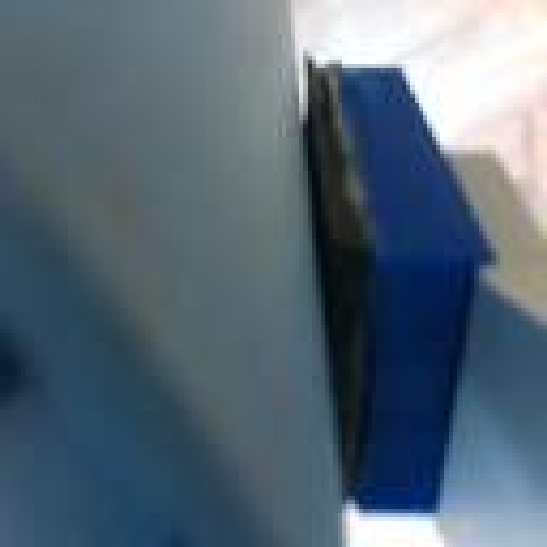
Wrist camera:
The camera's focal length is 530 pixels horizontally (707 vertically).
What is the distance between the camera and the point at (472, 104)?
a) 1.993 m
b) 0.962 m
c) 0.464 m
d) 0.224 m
d) 0.224 m
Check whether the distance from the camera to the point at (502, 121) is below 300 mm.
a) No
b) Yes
b) Yes
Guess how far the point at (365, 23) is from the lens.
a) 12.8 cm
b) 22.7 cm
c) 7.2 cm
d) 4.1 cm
b) 22.7 cm
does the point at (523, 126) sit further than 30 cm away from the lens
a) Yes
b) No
b) No
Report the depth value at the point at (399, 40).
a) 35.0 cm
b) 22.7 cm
b) 22.7 cm
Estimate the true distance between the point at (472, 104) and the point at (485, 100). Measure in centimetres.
0.5 cm
